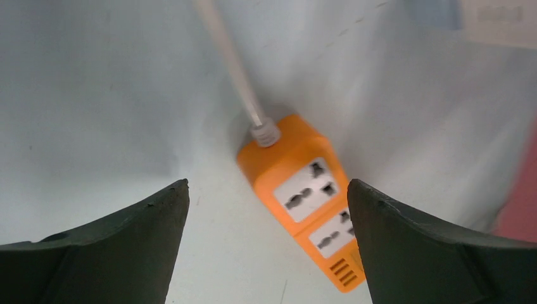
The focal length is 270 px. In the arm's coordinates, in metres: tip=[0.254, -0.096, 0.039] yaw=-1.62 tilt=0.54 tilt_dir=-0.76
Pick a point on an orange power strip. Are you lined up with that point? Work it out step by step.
Orange power strip: at (293, 170)
Where the gripper would land: (267, 187)
Gap right in the image ≈ 0.015 m
Gap up in the image ≈ 0.008 m
Image right, in the arm's axes = (cos(yaw), sin(yaw)) = (cos(-1.62), sin(-1.62)) = (-0.049, -0.999)
Image up, in the arm's axes = (-sin(yaw), cos(yaw)) = (0.999, -0.049)
Move = gap right × image right + gap up × image up = 0.015 × (-0.049, -0.999) + 0.008 × (0.999, -0.049) = (0.007, -0.015) m
Goal = tip + move = (0.254, -0.096) + (0.007, -0.015) = (0.261, -0.111) m
Length of the move = √(0.007² + (-0.015)²) = 0.017 m
Lined up (within 0.02 m)? 0.017 < 0.02, so yes
